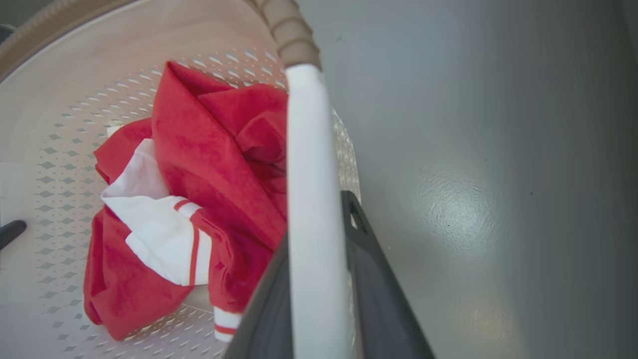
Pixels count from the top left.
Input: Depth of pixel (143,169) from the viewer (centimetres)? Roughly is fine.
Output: About 17 centimetres
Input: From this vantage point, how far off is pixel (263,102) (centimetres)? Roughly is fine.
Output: About 15 centimetres
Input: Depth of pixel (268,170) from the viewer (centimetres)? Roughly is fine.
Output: About 16 centimetres
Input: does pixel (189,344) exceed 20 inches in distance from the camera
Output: No
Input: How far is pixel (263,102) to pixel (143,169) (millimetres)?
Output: About 100 millimetres
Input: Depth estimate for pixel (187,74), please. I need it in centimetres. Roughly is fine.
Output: About 15 centimetres
